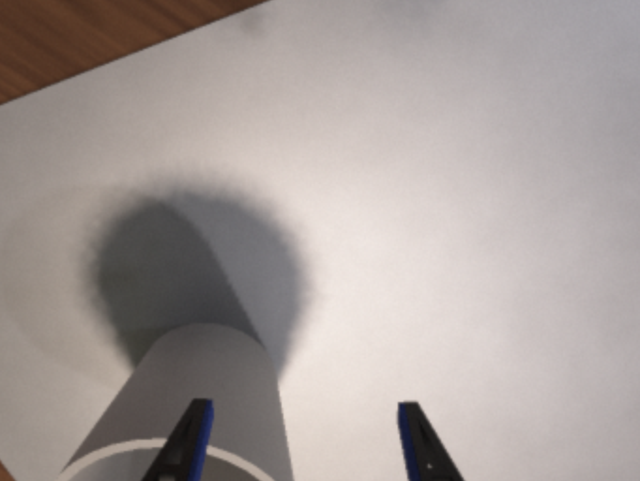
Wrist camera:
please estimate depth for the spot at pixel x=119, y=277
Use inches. 9.1
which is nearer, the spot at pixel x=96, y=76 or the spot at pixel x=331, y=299 spot at pixel x=96, y=76
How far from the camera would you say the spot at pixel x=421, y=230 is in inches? 8.9
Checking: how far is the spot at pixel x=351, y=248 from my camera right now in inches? 9.0
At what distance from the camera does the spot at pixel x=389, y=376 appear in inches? 10.0
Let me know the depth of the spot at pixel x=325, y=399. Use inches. 10.2
